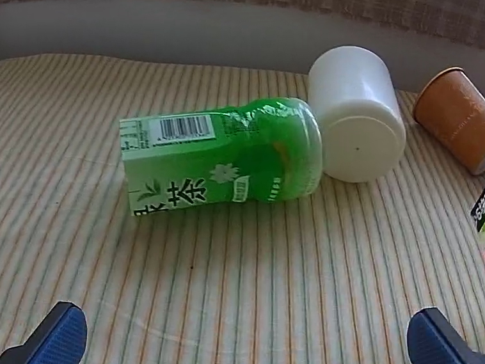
In a selfie-style mirrored version of this photo, is the white cup on the left side?
A: yes B: no

A: yes

If I drag the green bottle at pixel (258, 150) straight toward the white cup, which way does it move in the image, left or right?
A: left B: right

B: right

